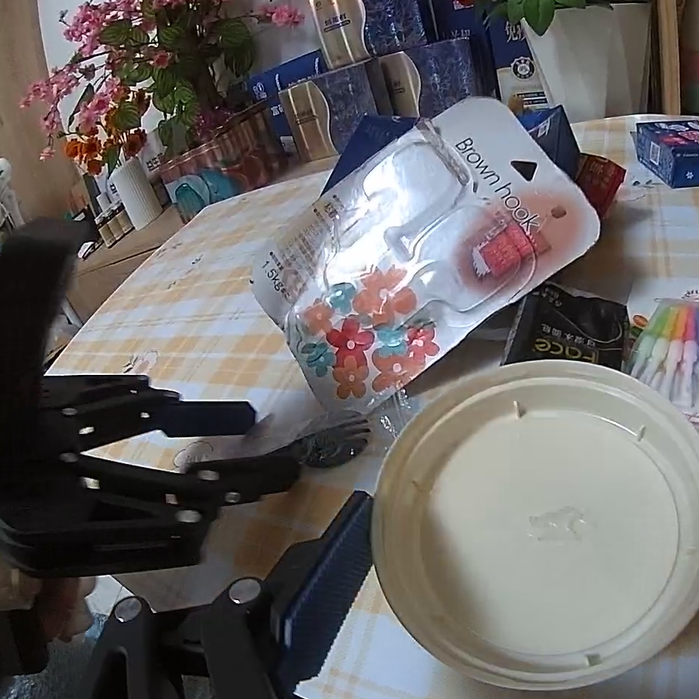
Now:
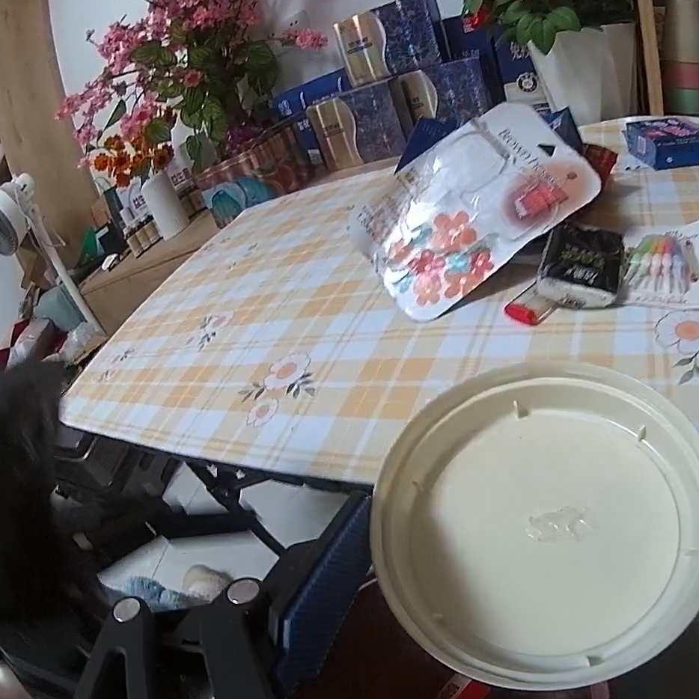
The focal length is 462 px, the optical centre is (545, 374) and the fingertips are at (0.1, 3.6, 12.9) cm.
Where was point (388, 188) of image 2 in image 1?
[303, 224]
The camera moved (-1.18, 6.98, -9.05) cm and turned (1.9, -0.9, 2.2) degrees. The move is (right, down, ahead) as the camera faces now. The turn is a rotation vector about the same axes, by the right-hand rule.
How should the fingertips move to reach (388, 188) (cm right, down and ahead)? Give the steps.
Same point in image 1: (303, 224)
Lens distortion: too large to triangulate
Depth by eye ≈ 30.2 cm
Right of the camera ≈ -11.4 cm
Down from the camera ≈ -13.5 cm
From the fingertips = (right, down, depth) − fingertips = (-11.4, -13.5, 30.2) − (0.1, 3.6, 12.9) = (-11.5, -17.1, 17.3) cm
If I closed now, would that point be between the fingertips? no
